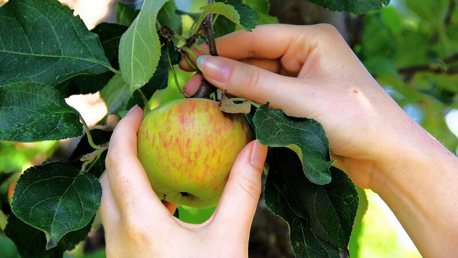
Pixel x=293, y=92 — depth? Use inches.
18.2
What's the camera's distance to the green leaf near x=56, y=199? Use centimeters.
42.4
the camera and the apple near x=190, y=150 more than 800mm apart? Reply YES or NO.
NO
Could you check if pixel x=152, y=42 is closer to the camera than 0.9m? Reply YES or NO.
YES
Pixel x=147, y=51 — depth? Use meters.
0.411
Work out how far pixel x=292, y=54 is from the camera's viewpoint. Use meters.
0.520
